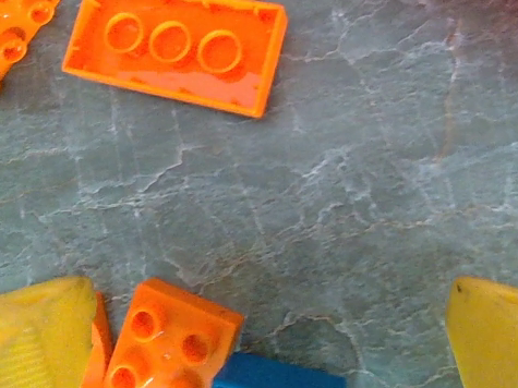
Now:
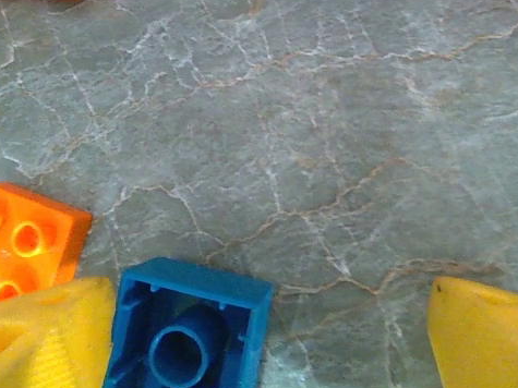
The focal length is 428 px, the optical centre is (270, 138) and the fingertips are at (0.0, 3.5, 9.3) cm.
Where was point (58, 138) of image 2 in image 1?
[222, 251]
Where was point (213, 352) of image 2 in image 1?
out of view
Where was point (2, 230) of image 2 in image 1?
[167, 338]
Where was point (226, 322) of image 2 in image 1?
out of view
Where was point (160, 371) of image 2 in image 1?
out of view
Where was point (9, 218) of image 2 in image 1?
[172, 325]
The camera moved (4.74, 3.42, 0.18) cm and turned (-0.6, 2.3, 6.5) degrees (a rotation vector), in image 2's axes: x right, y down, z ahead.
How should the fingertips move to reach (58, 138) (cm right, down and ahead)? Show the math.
In image 1: (222, 251)
Lens distortion: small
Without the rotation = (222, 251) rotated by (0.6, -2.3, -6.5) degrees = (218, 252)
Shift in x = 218 - 58 = 160 px
Pixels from centre = 218 - 270 = -52 px
Depth = (focal length * move right - pixels from centre * move ahead) / shift = (428 * 4.74 - (-52) * 0.18) / 160 = (2028.72 - (-9.36)) / 160 = 2038.08 / 160 = 12.7 cm
Right of the camera = (x - centre x) * depth / focal length = (58 - 270) * 12.7 / 428 = -6.3 cm
Down from the camera = (y - centre y) * depth / focal length = (138 - 138) * 12.7 / 428 = 0.0 cm
Offset = (right, down, depth) - fingertips = (-6.3, 0.0, 12.7) - (0.0, 3.5, 9.3) = (-6.3, -3.5, 3.4) cm
Would closing now pinch that exact spot? no
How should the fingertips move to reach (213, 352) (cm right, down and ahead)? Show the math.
In image 1: out of view, so can't triangulate
Depth by eye: about 9.6 cm
Right of the camera = (x - centre x) * depth / focal length = (213 - 270) * 9.6 / 428 = -1.3 cm
Down from the camera = (y - centre y) * depth / focal length = (352 - 138) * 9.6 / 428 = 4.8 cm
Offset = (right, down, depth) - fingertips = (-1.3, 4.8, 9.6) - (0.0, 3.5, 9.3) = (-1.3, 1.3, 0.3) cm
Would closing now pinch that exact spot? maybe
